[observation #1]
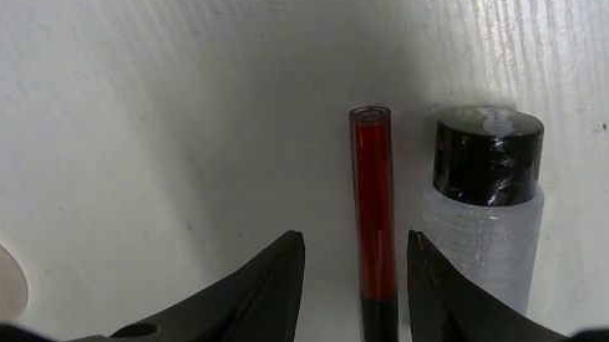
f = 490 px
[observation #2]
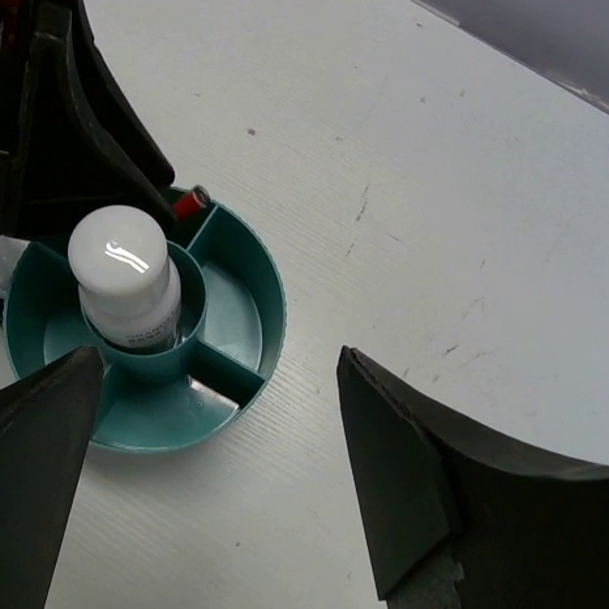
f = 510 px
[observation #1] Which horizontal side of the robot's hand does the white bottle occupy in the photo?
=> right
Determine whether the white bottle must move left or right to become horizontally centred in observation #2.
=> right
